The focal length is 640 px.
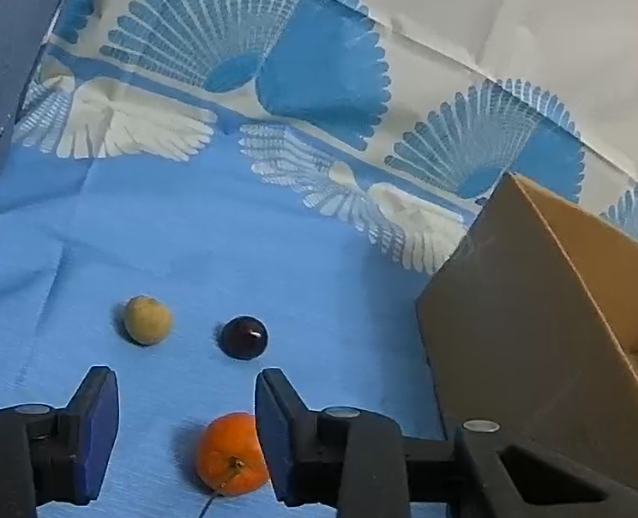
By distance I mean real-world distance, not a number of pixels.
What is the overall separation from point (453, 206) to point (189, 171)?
1.055 ft

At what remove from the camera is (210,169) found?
0.522 meters

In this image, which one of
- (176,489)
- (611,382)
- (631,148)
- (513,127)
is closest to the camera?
(176,489)

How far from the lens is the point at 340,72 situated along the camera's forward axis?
59.3 centimetres

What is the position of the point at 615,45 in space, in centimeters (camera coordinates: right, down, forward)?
(36.1, -24.0, 66.9)

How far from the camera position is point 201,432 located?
312mm

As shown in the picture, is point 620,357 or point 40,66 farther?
point 40,66

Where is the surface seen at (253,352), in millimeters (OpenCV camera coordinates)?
(-37, 55, 368)

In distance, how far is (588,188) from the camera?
74.2cm

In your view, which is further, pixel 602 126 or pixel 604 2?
pixel 602 126

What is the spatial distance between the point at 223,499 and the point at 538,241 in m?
0.253

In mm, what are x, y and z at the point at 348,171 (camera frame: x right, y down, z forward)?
(31, -87, 641)

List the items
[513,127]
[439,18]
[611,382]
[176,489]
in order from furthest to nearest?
1. [513,127]
2. [439,18]
3. [611,382]
4. [176,489]

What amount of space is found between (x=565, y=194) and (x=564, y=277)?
0.406 metres

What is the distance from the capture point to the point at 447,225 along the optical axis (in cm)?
63.3

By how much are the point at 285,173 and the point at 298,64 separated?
10.4cm

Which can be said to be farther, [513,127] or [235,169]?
[513,127]

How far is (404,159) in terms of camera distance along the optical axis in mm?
650

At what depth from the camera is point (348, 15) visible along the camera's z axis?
57.3cm

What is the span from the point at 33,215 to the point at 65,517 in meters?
0.206

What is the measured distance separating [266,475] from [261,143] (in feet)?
1.242

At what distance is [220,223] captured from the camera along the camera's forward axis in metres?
0.459

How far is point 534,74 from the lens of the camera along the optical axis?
652 mm
